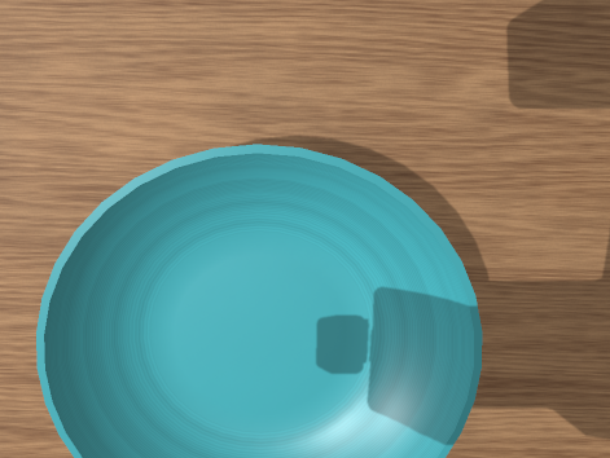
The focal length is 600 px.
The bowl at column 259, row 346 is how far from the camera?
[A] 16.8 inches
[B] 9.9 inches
[B]
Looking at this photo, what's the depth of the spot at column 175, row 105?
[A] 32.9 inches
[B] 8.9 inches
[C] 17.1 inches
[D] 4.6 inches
[B]
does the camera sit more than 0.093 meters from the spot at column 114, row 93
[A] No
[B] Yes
[B]
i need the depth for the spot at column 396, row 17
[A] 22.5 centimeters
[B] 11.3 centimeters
[A]
